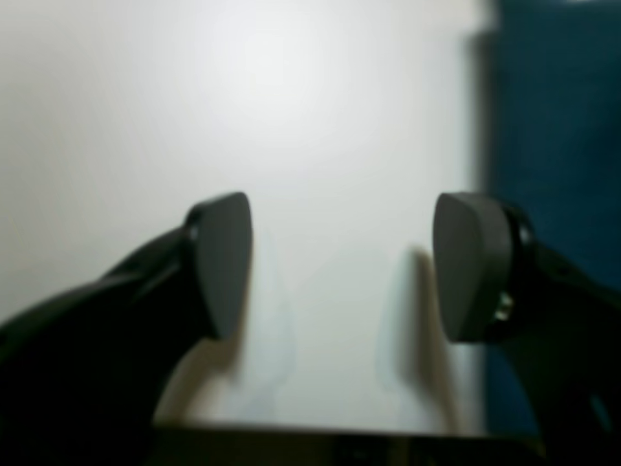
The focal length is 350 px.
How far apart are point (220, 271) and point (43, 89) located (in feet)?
0.304

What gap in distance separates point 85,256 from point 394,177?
0.359ft

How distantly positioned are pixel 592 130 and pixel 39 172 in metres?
0.203

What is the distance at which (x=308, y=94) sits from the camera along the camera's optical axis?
0.129 m

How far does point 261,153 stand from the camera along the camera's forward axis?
0.419ft

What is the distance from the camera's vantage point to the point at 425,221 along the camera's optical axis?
0.129m

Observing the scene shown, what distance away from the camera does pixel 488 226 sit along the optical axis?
72 millimetres

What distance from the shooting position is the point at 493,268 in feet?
0.228

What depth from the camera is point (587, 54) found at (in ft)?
0.431

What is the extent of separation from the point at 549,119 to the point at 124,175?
0.526 ft

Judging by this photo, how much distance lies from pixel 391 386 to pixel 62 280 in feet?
0.385

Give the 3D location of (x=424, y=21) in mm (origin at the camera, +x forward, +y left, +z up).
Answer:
(132, -44, 81)

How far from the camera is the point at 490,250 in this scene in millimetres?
70

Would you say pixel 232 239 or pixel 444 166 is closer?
pixel 232 239

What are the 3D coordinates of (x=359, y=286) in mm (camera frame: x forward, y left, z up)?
(127, -18, -20)

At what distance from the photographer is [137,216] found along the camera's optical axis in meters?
0.124

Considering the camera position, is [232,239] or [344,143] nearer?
[232,239]

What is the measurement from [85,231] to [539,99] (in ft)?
0.573

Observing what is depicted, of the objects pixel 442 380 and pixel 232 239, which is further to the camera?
pixel 442 380

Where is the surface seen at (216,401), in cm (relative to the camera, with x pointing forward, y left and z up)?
(12.3, 3.2, -5.8)

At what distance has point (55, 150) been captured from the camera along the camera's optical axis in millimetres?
123
